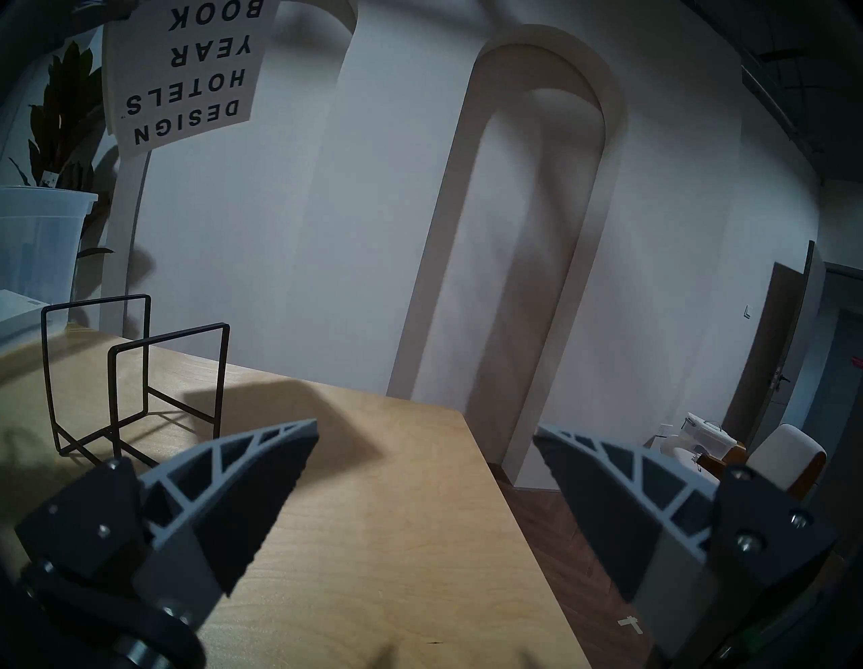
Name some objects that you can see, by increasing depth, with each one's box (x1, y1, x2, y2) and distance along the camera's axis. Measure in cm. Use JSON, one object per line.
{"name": "white chair", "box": [673, 447, 719, 486], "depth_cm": 150.0}
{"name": "clear plastic container", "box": [680, 413, 737, 460], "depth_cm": 157.4}

